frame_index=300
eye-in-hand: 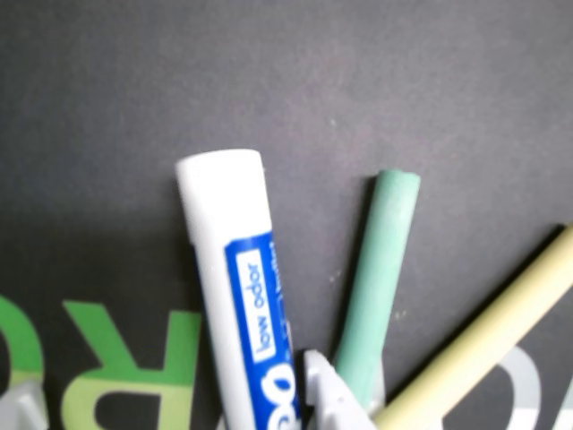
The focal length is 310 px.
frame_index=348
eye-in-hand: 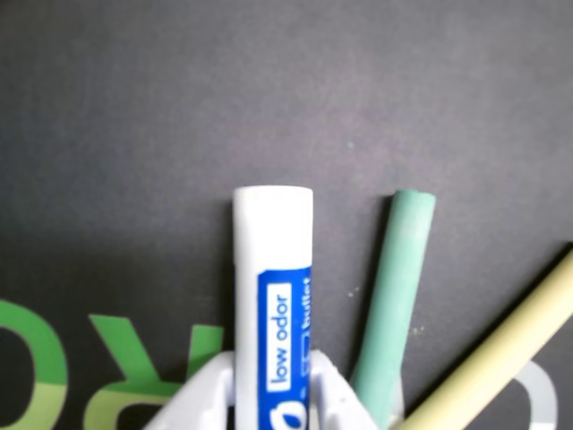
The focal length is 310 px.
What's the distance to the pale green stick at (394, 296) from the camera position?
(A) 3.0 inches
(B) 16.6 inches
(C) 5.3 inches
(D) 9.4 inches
(A)

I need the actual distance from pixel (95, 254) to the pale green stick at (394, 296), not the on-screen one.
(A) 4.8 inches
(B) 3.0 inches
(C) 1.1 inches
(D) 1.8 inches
(B)

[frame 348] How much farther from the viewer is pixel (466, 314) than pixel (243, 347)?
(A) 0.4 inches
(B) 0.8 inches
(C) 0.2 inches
(B)

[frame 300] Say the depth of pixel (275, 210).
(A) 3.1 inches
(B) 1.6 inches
(A)

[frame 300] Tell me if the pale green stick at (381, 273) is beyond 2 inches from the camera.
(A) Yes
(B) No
(A)

